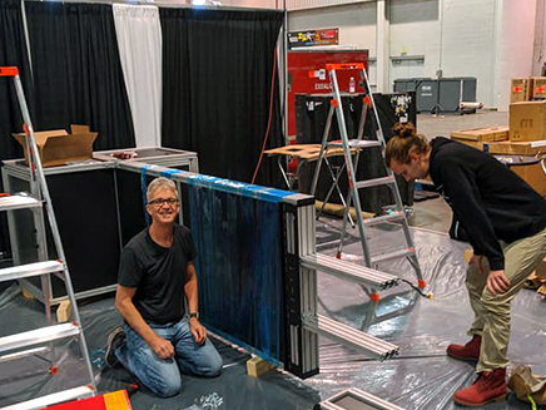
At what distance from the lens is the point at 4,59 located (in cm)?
571

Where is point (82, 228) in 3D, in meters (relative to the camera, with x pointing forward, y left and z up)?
(4.71, 1.42, -0.18)

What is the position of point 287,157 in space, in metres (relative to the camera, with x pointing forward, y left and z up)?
(7.84, -0.18, 0.59)

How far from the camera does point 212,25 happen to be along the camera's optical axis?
7.00 metres

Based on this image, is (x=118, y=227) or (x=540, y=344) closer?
(x=540, y=344)

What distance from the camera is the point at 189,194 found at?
386 centimetres

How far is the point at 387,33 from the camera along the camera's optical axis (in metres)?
15.3

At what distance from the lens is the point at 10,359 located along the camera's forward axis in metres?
3.68

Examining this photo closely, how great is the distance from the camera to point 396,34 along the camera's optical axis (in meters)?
15.2

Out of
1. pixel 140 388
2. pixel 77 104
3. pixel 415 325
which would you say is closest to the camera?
pixel 140 388

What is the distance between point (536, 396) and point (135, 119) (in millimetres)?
4823

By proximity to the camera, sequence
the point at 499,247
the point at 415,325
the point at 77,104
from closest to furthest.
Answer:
1. the point at 499,247
2. the point at 415,325
3. the point at 77,104

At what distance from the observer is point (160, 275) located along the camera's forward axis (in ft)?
11.2

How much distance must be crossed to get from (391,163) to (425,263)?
2.67m

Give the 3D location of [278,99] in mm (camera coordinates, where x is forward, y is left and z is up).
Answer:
(7691, -71, 1271)

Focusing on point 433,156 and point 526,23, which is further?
point 526,23

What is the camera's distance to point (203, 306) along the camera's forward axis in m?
3.94

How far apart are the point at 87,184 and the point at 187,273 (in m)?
1.52

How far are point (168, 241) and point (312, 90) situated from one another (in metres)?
6.37

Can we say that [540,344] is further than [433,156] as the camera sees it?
Yes

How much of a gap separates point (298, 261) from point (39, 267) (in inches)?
50.5

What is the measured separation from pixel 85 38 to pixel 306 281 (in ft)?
13.2

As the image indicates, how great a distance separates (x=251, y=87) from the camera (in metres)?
7.41
